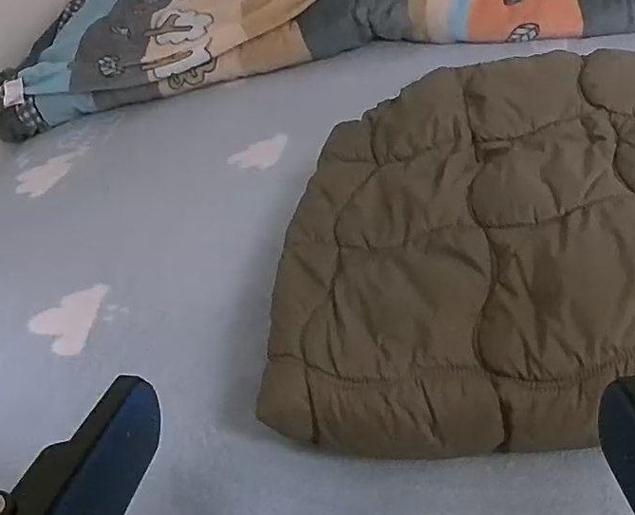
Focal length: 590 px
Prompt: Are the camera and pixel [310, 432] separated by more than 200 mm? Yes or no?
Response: yes

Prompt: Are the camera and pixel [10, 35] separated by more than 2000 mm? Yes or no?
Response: no

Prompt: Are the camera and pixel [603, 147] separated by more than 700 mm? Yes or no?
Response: no

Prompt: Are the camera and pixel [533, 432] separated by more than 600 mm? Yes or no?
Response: no

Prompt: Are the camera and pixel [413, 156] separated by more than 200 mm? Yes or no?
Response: yes

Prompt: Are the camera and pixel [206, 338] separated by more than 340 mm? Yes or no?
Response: yes

